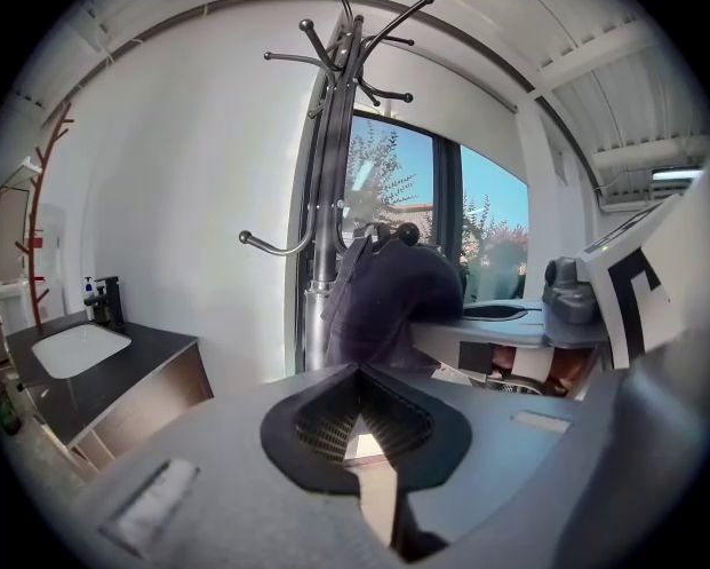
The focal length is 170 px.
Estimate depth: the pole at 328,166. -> 212 millimeters
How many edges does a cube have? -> A cube has twelve edges.
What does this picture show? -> It is a fisheye view of a bright white room with a dark coat rack by a window, a sink on a dark counter to the left, and grey equipment in the foreground.
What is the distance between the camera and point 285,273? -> 478 millimeters
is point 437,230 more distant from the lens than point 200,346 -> Yes
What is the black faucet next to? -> The black faucet is next to the white sink basin, on the dark countertop.
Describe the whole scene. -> A wide, round-edged view shows a room with white walls and a white ceiling, and a window looking out on plants and blue sky. A tall dark coat rack with curved hooks stands in front of the window with something dark hanging from it, and a counter with a sink is on the left. Grey equipment with a black-rimmed opening fills the foreground, and more grey and white equipment is on the right.
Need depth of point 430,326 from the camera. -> 110 millimeters
